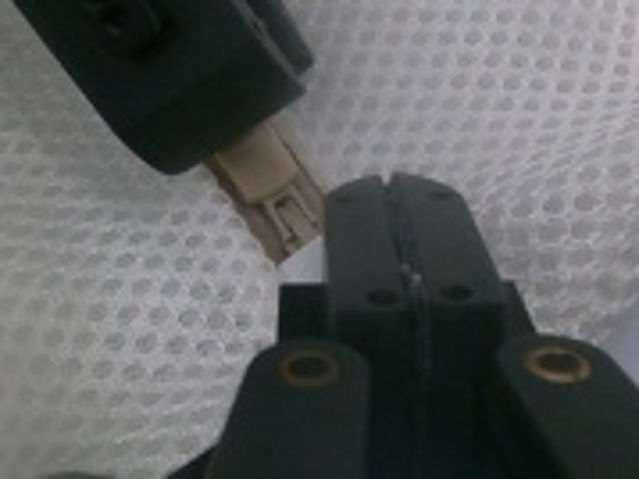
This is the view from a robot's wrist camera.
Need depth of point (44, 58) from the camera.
4.5 inches
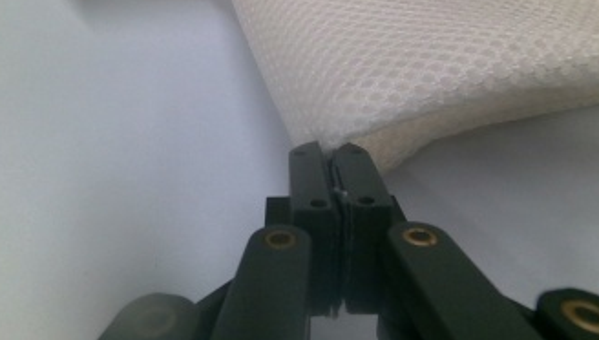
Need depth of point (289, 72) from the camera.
5.6 inches
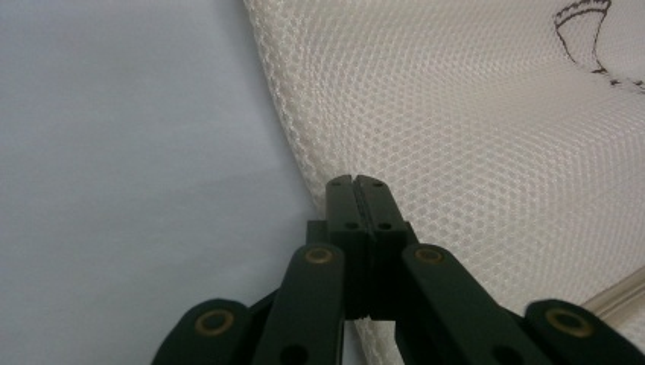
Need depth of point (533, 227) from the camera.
5.8 inches
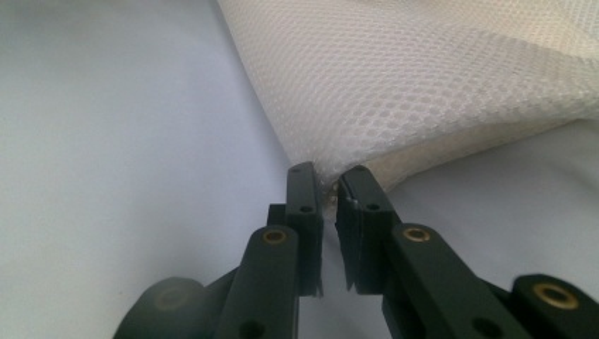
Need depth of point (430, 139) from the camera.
4.0 inches
